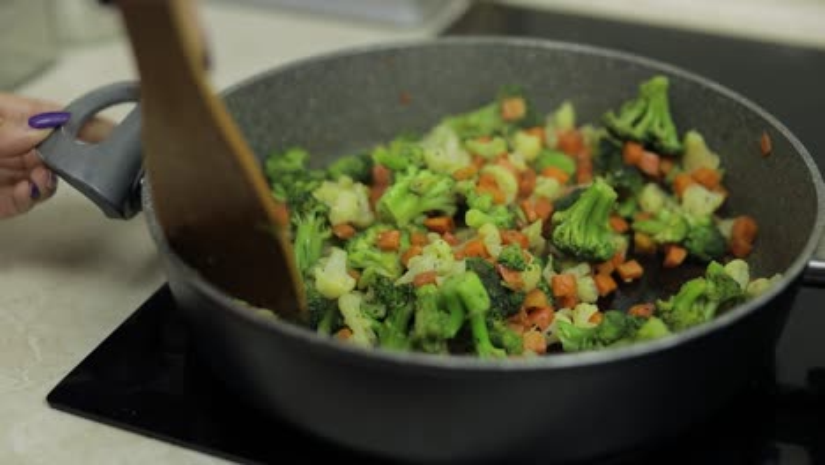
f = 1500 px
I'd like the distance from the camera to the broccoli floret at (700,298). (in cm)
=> 57 cm
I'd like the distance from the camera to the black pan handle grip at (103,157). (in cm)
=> 58 cm
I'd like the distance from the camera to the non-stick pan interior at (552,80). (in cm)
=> 70 cm
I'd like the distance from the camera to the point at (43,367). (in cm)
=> 57 cm
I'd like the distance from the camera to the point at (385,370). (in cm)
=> 48 cm
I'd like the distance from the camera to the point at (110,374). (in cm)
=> 56 cm
